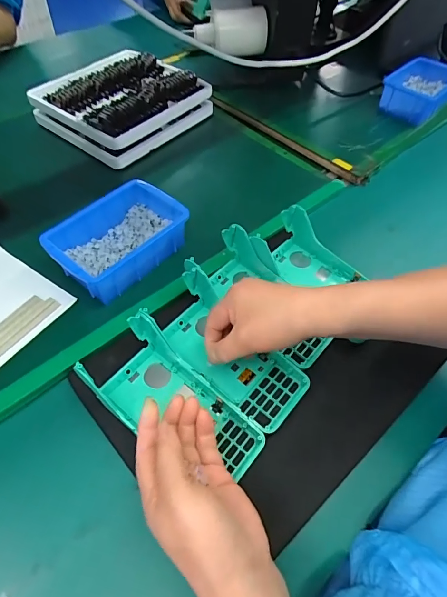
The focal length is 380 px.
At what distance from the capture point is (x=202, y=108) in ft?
2.126

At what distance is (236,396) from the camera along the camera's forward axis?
372mm

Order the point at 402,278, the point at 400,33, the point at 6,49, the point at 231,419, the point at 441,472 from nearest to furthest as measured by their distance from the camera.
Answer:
the point at 441,472 < the point at 402,278 < the point at 231,419 < the point at 400,33 < the point at 6,49

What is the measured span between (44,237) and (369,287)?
0.333m

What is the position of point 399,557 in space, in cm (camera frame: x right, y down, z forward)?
(8.6, 12.7, 18.5)

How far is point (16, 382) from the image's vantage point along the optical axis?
1.219 ft

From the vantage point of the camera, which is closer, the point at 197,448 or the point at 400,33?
the point at 197,448

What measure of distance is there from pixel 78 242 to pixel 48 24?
150.2 cm

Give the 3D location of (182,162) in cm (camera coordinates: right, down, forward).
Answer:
(-6.3, -21.0, 58.2)

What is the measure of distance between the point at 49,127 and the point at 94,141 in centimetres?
12.1

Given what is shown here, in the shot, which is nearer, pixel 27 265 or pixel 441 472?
pixel 441 472

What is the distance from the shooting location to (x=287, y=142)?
2.066 feet

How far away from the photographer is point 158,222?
0.473 meters

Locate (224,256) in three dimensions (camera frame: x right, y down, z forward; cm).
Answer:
(0.1, -5.2, 47.1)

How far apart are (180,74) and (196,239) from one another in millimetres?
303

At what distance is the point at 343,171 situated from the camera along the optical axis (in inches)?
23.11

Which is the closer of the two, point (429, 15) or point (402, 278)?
point (402, 278)

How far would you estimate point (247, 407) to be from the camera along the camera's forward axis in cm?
37.0

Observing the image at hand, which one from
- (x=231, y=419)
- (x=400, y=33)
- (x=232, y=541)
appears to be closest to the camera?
(x=232, y=541)

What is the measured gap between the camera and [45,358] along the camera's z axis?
395 mm

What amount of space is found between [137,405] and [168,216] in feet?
0.753

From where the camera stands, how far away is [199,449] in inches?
11.81

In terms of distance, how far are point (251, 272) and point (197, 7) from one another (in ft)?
2.639
